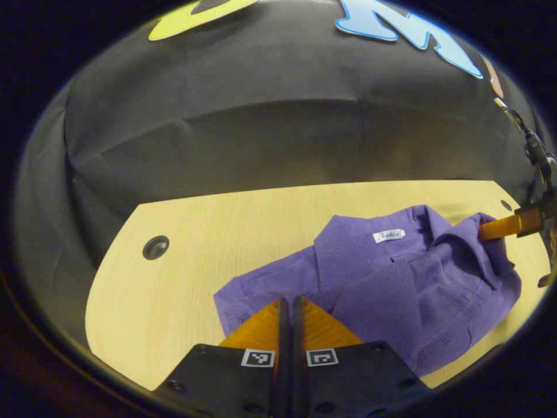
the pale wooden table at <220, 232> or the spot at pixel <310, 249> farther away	The pale wooden table at <220, 232>.
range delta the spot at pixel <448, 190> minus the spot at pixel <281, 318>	230 millimeters.
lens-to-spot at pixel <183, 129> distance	311 millimeters.
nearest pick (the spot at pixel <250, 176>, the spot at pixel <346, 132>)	The spot at pixel <346, 132>.
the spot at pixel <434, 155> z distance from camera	326 millimeters.
